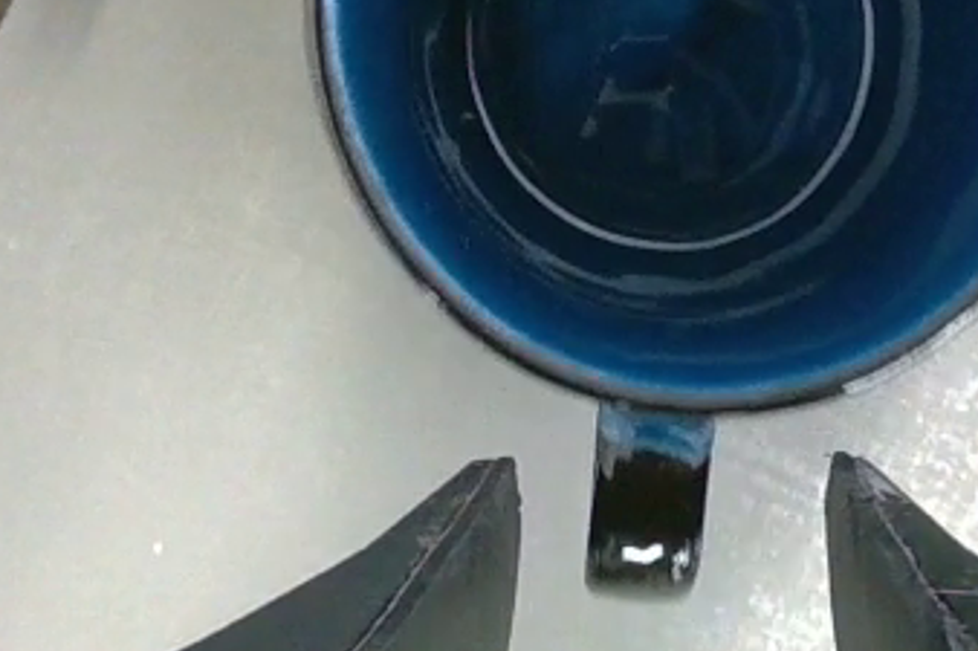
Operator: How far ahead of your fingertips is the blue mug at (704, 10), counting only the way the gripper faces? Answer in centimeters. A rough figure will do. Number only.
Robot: 7
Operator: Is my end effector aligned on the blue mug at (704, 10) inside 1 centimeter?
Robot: No.
